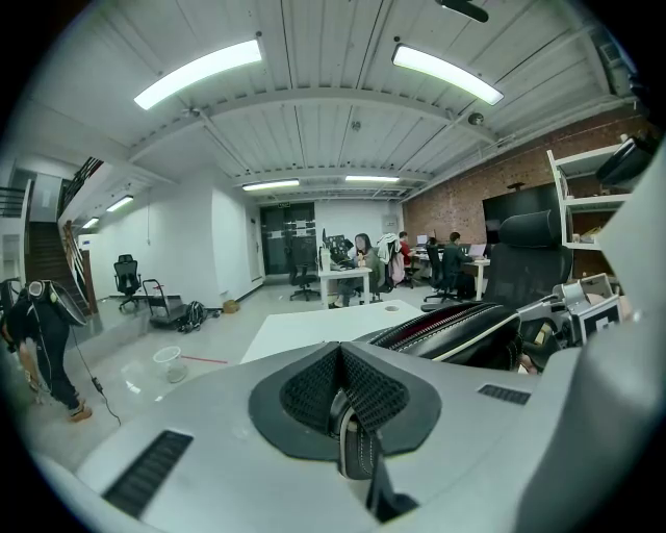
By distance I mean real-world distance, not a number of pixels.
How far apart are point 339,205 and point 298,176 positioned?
1682 millimetres

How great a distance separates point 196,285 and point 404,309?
3.439 m

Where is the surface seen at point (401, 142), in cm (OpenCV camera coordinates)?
(112.7, -219.3, 225.6)

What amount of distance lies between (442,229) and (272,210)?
470.3cm

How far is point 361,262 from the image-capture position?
1.793 metres

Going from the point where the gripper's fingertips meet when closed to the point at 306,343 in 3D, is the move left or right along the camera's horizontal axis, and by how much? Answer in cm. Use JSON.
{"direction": "left", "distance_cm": 9.7}

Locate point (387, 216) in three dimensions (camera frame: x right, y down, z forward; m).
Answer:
(1.564, -1.553, 4.670)

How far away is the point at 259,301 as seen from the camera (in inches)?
123.56

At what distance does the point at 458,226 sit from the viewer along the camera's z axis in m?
2.860

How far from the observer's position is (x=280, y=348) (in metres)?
0.393

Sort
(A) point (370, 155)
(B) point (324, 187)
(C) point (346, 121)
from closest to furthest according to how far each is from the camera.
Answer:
(C) point (346, 121)
(A) point (370, 155)
(B) point (324, 187)

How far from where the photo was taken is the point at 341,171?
126.49 inches

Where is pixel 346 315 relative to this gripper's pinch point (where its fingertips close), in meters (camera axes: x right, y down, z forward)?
(0.025, 0.140, 0.477)

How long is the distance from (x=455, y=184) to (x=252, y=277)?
5.412 meters

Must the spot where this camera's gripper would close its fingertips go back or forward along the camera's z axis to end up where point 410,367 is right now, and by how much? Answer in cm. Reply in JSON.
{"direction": "back", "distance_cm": 5.1}

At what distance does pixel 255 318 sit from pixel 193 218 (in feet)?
7.271

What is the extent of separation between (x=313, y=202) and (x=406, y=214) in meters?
2.938

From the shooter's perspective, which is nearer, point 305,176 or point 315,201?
point 305,176

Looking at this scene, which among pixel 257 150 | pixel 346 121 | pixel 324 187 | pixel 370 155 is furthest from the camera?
pixel 324 187

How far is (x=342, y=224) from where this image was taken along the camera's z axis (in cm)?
457.1

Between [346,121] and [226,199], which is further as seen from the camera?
[226,199]

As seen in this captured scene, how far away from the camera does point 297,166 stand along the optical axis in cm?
299.4

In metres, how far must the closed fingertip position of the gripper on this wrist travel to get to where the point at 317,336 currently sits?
0.386

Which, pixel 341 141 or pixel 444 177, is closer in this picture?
pixel 341 141

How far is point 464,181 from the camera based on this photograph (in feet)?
8.107

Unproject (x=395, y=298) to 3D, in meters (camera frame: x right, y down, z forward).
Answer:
(1.148, 0.640, 2.955)

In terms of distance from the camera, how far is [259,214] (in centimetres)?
438.7
